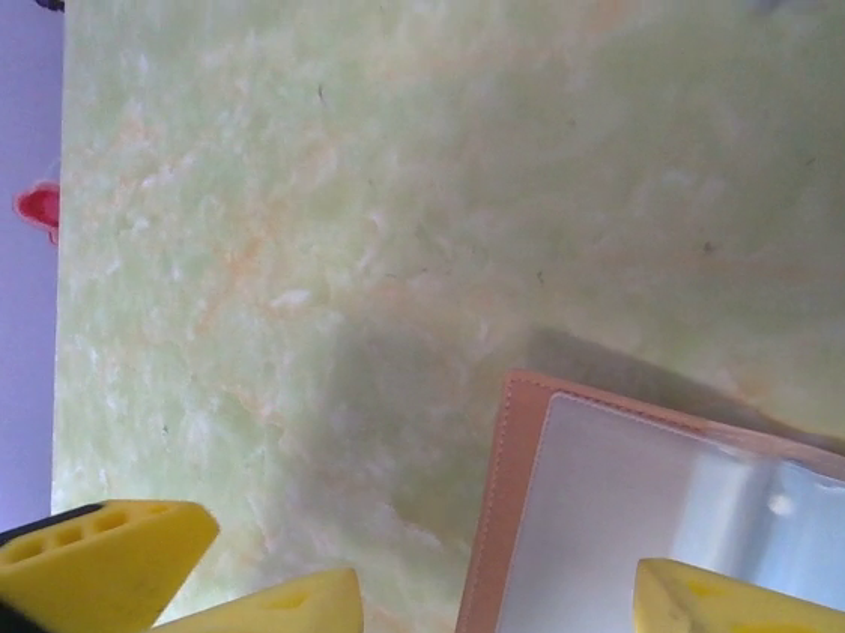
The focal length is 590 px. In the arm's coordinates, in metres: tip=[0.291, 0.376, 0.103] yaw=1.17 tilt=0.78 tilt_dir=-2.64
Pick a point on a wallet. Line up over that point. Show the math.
Wallet: at (606, 481)
Spot straight below the gripper: (687, 493)
Error right in the picture ≈ -0.025 m
Error up in the picture ≈ 0.000 m
Picture right, in the arm's axes = (cos(yaw), sin(yaw)) = (cos(1.17), sin(1.17)) = (0.390, 0.921)
Picture up, in the arm's axes = (-sin(yaw), cos(yaw)) = (-0.921, 0.390)
Move = error right × picture right + error up × picture up = -0.025 × (0.390, 0.921) + 0.000 × (-0.921, 0.390) = (-0.010, -0.023) m
New position = tip + move = (0.291, 0.376) + (-0.010, -0.023) = (0.281, 0.353) m
Distance to move = √((-0.010)² + (-0.023)²) = 0.025 m
Lined up before moving (within 0.02 m)? 0.025 ≥ 0.02, so no
